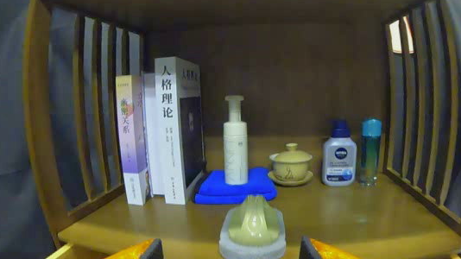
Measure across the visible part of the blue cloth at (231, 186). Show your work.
Real span ≈ 12.3 cm
Endpoints: (198, 189), (272, 183)
Apparent span = √((272 - 198)² + (189 - 183)²) = 74 px
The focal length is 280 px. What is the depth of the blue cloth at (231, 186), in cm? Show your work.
Depth = focal length · real span / apparent span = 280 · 12.3 / 74 = 46.5 cm
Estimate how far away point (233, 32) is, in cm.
57.7
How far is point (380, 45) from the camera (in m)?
0.517
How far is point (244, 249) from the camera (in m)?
0.276
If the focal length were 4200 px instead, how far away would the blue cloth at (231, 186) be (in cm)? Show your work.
Depth = focal length · real span / apparent span = 4200 · 12.3 / 74 = 698.1 cm
